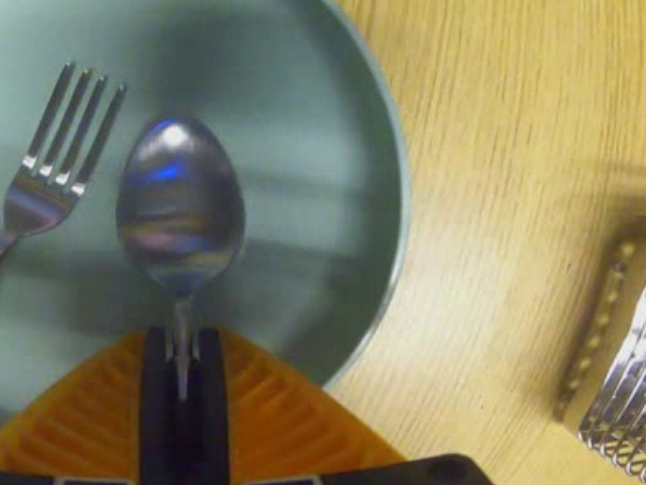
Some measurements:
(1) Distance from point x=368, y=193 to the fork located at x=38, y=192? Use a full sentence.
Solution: The fork located at x=38, y=192 and point x=368, y=193 are 4.2 inches apart.
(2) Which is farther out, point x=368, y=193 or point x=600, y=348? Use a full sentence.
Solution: Between point x=368, y=193 and point x=600, y=348, the object deeper in the scene is point x=600, y=348.
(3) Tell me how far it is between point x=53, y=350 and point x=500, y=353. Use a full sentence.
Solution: The straight-line distance between point x=53, y=350 and point x=500, y=353 is 6.4 inches.
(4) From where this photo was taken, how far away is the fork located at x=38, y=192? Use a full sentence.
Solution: The camera's distance to the fork located at x=38, y=192 comes out to 6.3 inches.
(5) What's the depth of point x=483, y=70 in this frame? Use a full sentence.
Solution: Seen from the camera, point x=483, y=70 lies at a depth of 7.2 inches.
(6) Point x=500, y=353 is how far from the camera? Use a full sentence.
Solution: From the viewpoint of this photo, point x=500, y=353 is 7.9 inches away.
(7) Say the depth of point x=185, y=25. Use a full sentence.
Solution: Point x=185, y=25 is at a depth of 6.2 inches.
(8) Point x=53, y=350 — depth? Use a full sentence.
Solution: Looking through the camera, point x=53, y=350 is about 6.7 inches away.
